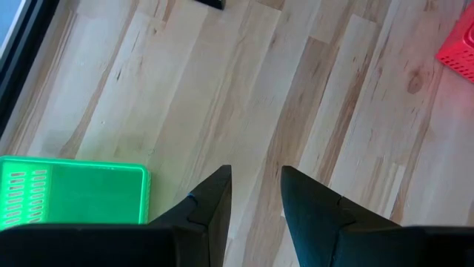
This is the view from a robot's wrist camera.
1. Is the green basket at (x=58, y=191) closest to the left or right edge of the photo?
Left
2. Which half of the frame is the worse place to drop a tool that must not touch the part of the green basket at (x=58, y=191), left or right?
Left
